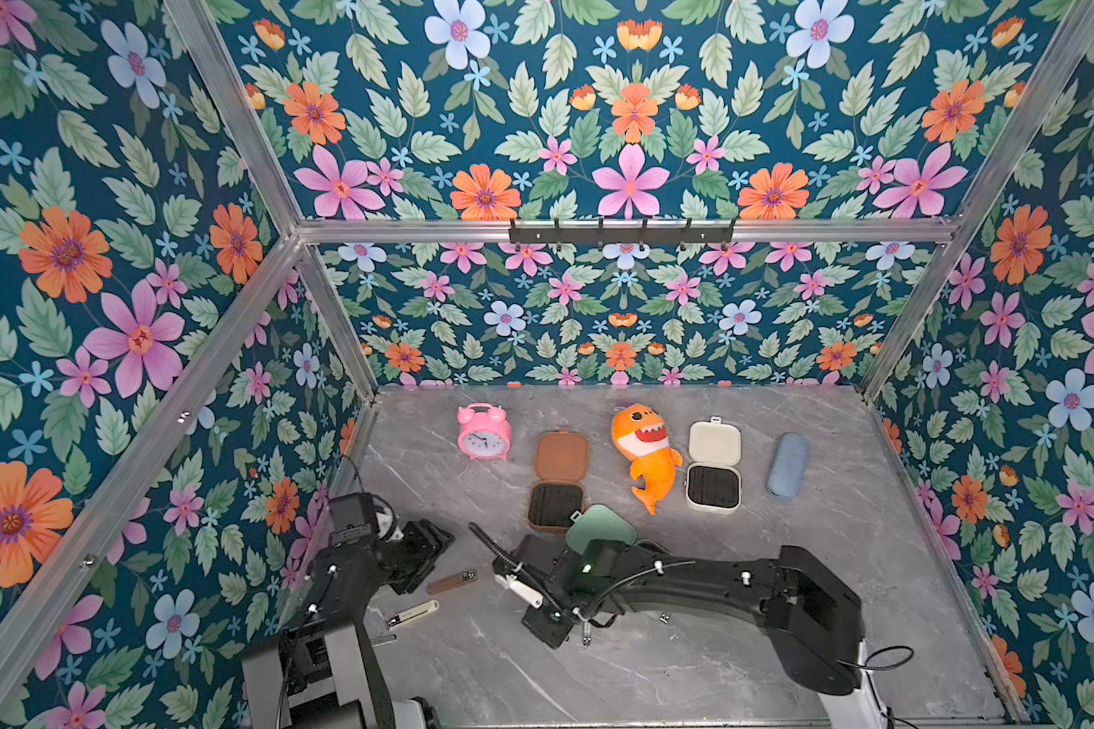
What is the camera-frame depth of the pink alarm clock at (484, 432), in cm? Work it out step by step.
Edges: (458, 433), (510, 430)
Real span ≈ 10.3 cm
Span in pixels = √((510 − 458)² + (433 − 430)²) = 52 px
Focal length ≈ 530 px
Depth = focal length × real span / span in pixels = 530 × 10.3 / 52 = 105.0 cm
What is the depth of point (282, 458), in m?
0.96
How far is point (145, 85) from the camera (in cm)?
66.4
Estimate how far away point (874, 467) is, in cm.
109.1
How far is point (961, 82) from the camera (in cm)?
78.3
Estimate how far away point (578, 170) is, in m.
0.88
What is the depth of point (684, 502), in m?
1.03
